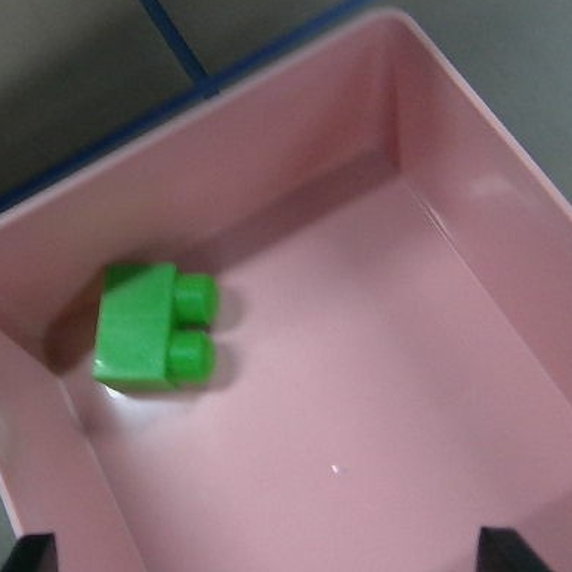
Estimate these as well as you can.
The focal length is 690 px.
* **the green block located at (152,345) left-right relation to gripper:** left
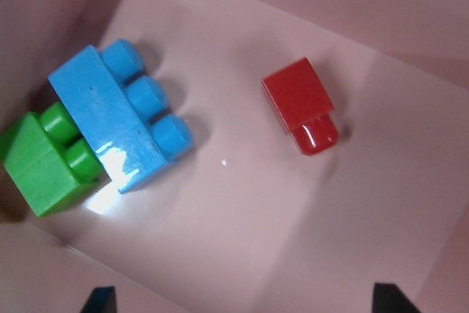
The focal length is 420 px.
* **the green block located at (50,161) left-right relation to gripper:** left
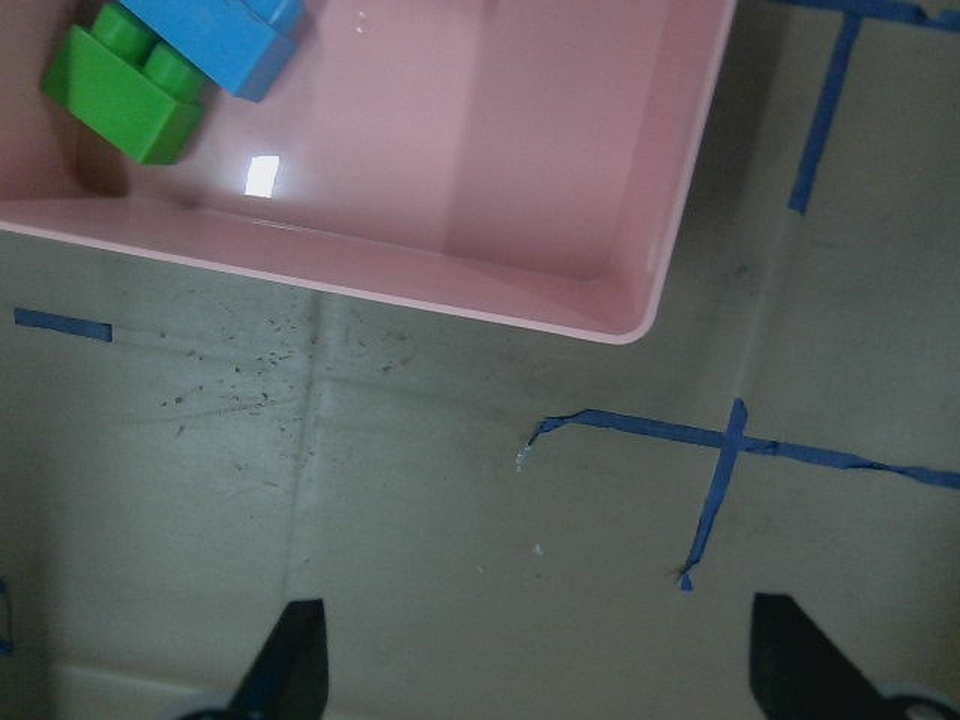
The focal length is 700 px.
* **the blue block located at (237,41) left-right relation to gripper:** left
